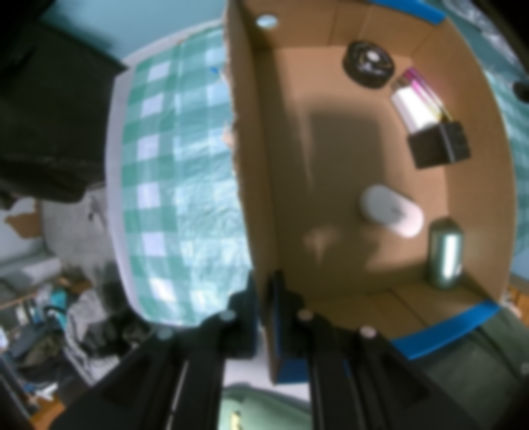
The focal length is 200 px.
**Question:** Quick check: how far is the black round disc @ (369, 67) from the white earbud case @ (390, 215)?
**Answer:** 155 millimeters.

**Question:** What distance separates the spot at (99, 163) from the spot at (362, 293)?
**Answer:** 827 millimeters.

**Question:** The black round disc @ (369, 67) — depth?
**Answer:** 142 millimeters.

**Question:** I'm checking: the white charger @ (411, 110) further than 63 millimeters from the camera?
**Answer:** Yes.

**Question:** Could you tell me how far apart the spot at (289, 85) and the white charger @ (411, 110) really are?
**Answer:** 135 millimeters.

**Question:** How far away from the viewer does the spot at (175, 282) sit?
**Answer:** 225 millimeters.

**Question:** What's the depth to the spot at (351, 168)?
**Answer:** 185 millimeters.

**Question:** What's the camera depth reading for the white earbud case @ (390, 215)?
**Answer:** 161 millimeters.

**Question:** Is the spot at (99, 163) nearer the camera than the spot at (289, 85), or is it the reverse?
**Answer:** The spot at (289, 85).

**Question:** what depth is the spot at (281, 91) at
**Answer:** 183 millimeters.

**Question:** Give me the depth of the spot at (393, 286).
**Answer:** 192 millimeters.

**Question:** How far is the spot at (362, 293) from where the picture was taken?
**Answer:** 196 millimeters.

